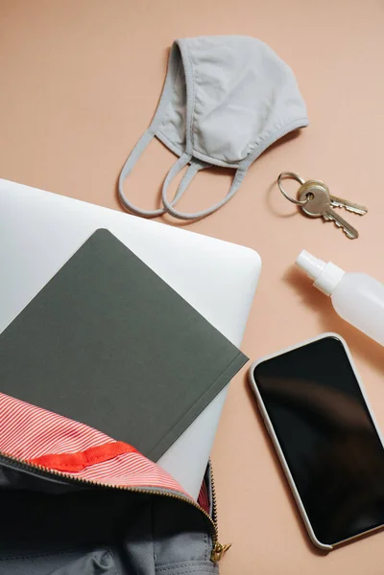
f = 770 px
Q: Hey, which is nearer the camera, the silver key at (323, 205) or the surface at (45, 233)?
A: The surface at (45, 233).
Q: Depth reading at the bottle cap at (321, 272)?
A: 60.4 cm.
Q: am i right that the surface at (167, 293) is further from camera than the gray face mask at (219, 112)
A: No.
